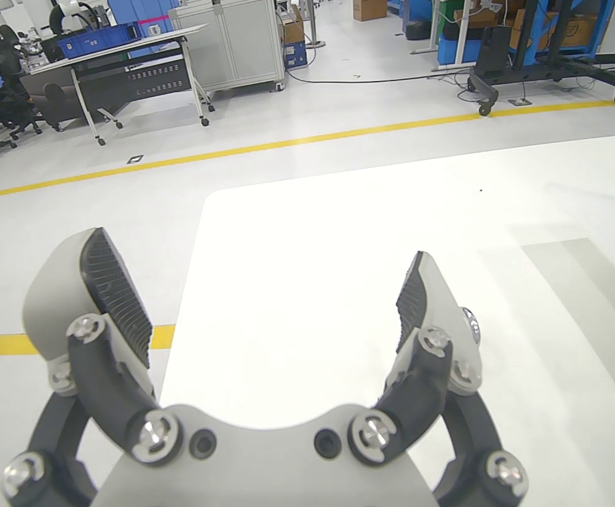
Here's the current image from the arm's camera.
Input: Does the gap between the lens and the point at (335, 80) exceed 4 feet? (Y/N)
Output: Y
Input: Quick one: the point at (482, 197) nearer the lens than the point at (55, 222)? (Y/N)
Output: Y
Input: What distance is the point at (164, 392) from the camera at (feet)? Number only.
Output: 0.9
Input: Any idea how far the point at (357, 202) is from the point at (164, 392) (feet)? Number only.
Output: 1.1
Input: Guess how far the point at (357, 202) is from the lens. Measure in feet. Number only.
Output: 1.4
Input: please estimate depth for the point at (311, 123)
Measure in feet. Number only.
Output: 7.4
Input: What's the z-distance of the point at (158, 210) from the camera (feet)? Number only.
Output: 5.6
